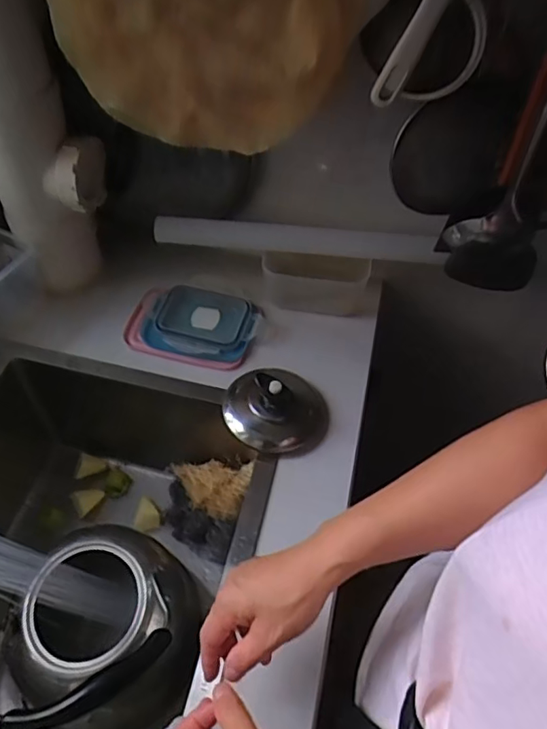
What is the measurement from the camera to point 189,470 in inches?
29.79

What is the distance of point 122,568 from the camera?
0.610 metres

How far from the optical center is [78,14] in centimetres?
47.1

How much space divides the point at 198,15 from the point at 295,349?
403 mm

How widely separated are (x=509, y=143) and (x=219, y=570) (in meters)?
0.635

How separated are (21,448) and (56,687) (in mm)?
479

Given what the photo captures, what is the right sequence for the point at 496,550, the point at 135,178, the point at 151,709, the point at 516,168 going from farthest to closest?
the point at 135,178, the point at 151,709, the point at 516,168, the point at 496,550

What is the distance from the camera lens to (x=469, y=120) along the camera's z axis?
1.761ft

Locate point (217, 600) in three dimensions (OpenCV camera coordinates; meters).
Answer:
(-0.044, 0.181, 0.421)

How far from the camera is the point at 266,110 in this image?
499mm

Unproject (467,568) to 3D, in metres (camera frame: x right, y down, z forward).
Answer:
(0.101, 0.107, 0.297)

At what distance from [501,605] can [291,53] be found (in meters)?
0.449

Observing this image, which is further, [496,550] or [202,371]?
[202,371]

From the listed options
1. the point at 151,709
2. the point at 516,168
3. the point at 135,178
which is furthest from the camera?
the point at 135,178

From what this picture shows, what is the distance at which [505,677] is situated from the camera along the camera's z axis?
0.275m

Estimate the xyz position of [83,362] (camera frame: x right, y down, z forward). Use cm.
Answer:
(-25.4, -0.4, 70.1)

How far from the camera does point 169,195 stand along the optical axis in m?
0.743

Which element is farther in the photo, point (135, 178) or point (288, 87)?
point (135, 178)

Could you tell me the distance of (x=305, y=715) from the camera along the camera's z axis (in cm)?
47.5

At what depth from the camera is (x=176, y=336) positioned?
2.372 ft

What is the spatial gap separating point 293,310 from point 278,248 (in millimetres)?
96

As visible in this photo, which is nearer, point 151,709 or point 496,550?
point 496,550

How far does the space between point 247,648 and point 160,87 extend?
1.629ft
